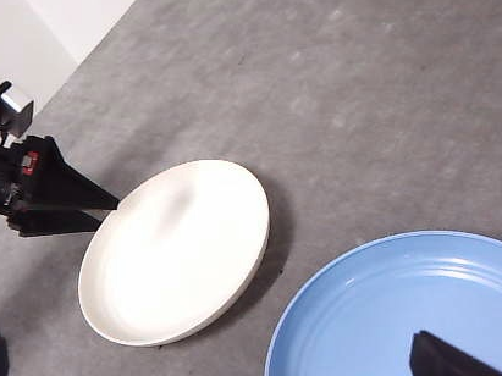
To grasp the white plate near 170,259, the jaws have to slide left.
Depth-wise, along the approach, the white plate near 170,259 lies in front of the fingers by 361 millimeters.
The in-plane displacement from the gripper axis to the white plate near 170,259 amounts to 36 millimeters to the left and 150 millimeters down.
